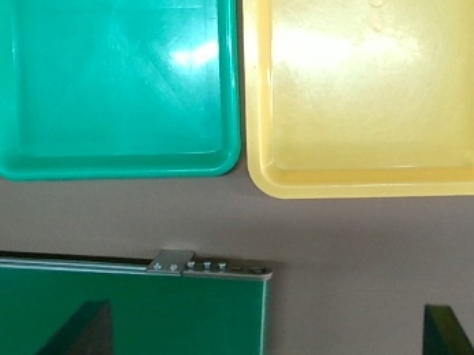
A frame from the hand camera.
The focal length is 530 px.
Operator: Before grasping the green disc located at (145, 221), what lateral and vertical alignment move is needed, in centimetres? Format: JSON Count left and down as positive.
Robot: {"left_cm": null, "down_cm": null}
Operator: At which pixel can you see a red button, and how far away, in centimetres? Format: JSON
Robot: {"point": null, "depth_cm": null}
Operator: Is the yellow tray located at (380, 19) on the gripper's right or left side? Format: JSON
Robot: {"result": "right"}
